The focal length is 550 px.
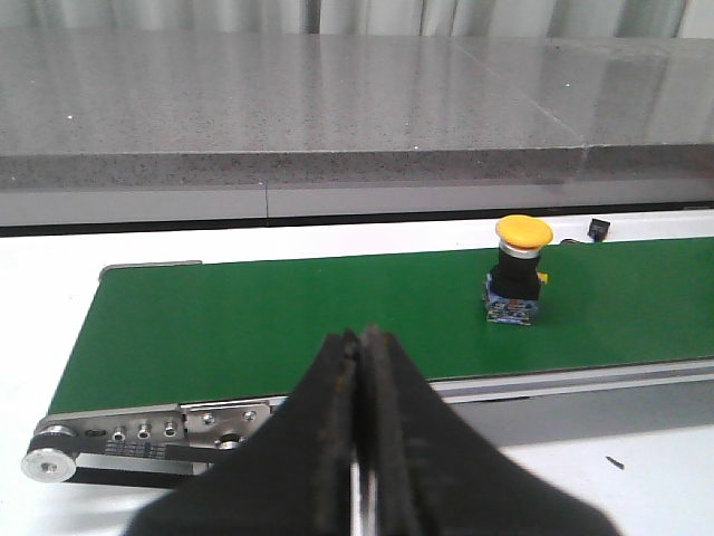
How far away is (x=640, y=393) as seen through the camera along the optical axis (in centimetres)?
44.4

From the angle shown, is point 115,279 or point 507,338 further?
point 115,279

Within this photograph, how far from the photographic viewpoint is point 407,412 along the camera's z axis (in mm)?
82

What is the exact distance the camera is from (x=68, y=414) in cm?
31.3

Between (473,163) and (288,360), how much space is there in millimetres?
368

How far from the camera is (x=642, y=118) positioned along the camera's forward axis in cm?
74.4

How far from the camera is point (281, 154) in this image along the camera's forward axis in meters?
0.595

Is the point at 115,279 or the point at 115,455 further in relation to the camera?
the point at 115,279

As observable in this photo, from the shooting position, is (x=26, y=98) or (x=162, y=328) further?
(x=26, y=98)

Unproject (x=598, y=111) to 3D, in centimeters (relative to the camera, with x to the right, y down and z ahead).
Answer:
(33.4, -18.3, 76.5)

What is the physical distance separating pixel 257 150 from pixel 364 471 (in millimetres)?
522

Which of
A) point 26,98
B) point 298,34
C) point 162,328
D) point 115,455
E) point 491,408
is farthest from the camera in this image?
point 298,34

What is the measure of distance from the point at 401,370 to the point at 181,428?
0.269m

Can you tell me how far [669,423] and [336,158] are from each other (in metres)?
0.396

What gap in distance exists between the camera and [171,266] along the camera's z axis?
447 mm

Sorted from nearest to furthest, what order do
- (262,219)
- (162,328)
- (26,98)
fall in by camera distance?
(162,328)
(262,219)
(26,98)

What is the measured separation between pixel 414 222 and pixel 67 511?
454 mm

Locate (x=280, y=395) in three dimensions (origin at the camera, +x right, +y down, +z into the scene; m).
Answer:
(-0.047, 0.094, 0.337)

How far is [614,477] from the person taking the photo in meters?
0.378

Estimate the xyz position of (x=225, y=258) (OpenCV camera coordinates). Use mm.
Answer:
(-140, 16, 583)

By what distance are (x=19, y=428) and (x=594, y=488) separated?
1.313ft

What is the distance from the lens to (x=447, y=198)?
669 millimetres

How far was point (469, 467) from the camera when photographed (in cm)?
6.8
